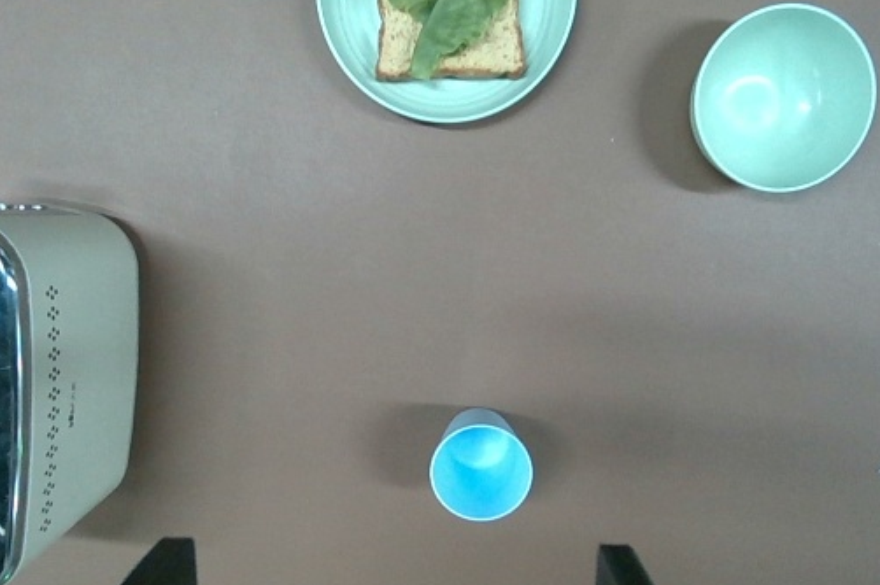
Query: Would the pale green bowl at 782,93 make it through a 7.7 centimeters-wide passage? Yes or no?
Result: No.
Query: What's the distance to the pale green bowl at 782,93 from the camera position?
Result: About 53.8 centimeters from the camera.
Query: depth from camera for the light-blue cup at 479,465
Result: Approximately 58.6 centimeters.
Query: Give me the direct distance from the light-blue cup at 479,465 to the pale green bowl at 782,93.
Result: roughly 39.1 centimeters
